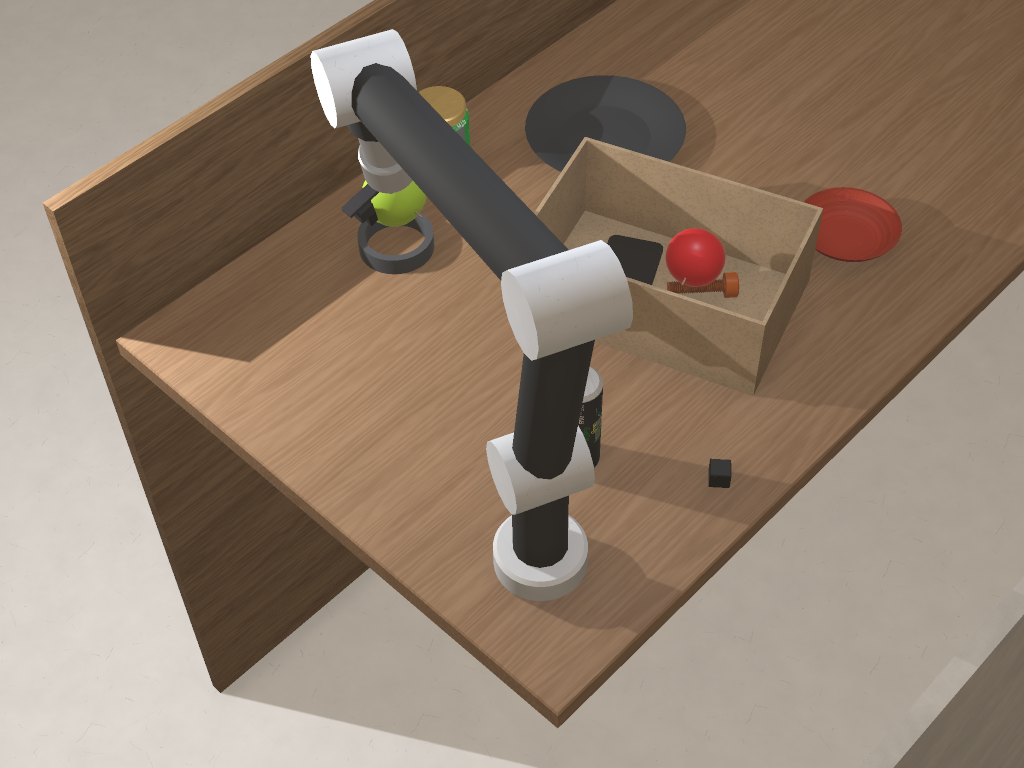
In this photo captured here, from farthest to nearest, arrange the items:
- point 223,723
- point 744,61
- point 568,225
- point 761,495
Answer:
1. point 223,723
2. point 744,61
3. point 568,225
4. point 761,495

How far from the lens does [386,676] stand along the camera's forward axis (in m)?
2.49

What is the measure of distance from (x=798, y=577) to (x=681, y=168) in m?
1.06

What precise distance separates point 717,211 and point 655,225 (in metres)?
0.09

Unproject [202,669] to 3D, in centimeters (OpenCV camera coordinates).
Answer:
(-51.7, 47.7, 250.6)

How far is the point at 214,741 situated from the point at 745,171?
1.25m

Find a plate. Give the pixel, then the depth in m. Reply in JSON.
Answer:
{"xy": [604, 119], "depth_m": 2.011}

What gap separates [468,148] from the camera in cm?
130.4

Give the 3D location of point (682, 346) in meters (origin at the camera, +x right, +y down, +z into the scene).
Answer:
(0.193, -0.042, 1.700)

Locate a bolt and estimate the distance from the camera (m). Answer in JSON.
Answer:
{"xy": [717, 285], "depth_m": 1.789}

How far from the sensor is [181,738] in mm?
2426

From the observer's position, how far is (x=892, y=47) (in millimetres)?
2104

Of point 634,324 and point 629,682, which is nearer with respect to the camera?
point 634,324

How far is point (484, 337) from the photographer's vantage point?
1.77m

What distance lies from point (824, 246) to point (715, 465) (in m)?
0.39

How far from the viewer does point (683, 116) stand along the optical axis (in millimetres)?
1989

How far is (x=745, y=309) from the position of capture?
5.869 ft

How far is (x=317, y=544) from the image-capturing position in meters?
2.45
